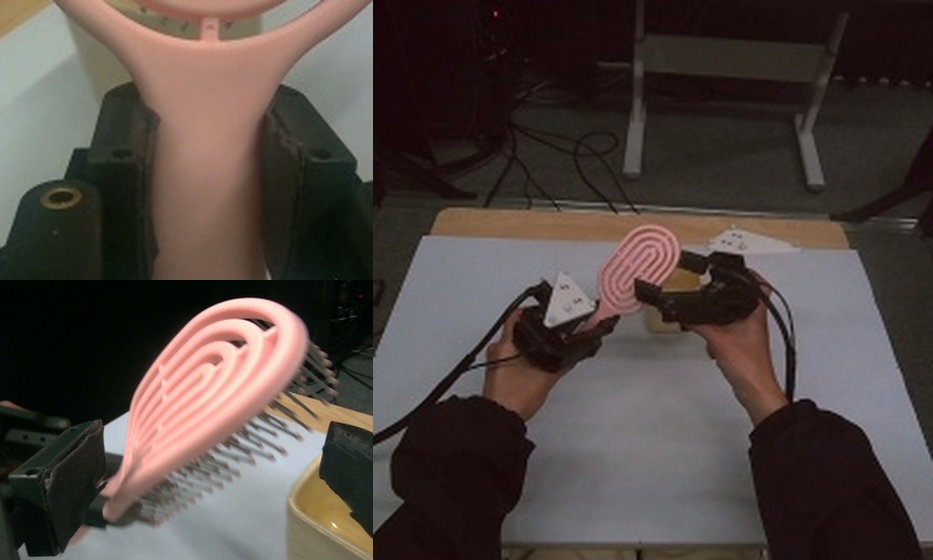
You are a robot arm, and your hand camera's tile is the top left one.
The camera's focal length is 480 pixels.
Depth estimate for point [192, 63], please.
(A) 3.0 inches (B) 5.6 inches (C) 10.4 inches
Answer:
(A) 3.0 inches
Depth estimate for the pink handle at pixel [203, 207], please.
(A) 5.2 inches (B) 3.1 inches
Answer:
(B) 3.1 inches
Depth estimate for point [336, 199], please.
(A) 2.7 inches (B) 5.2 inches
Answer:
(A) 2.7 inches
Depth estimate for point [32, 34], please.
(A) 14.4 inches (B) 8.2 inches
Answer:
(A) 14.4 inches
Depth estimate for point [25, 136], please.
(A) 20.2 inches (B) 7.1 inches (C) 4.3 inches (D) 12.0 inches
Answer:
(D) 12.0 inches
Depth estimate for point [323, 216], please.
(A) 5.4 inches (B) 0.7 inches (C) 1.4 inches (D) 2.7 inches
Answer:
(D) 2.7 inches
